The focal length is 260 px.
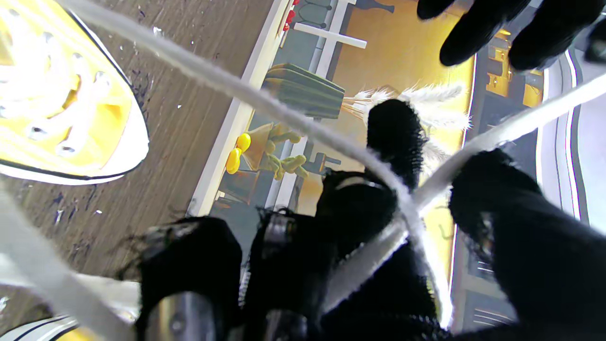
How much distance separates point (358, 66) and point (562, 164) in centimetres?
53.8

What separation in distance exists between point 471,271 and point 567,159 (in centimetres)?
36.8

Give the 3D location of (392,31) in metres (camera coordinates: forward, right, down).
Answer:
(0.624, 0.222, -0.349)

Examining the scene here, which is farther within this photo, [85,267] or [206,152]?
[206,152]

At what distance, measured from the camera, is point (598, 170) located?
1.998ft

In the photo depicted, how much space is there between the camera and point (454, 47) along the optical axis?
15.4 cm

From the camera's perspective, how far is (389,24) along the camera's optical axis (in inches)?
24.64

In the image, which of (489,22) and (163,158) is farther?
(163,158)

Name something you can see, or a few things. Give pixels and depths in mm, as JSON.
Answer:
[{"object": "sneaker", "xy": [61, 109], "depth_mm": 119}]

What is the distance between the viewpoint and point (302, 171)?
1.718ft

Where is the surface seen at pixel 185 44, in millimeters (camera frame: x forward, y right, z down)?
(302, -135, -153)

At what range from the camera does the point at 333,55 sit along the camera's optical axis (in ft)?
1.95

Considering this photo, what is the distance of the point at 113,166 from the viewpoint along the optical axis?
166mm

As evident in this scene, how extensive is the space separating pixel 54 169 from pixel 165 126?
20.7cm

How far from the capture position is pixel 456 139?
58.1 centimetres

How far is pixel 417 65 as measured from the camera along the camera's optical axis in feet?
2.01

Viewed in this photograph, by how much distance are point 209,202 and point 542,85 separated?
0.83m

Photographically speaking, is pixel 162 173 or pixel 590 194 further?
pixel 590 194
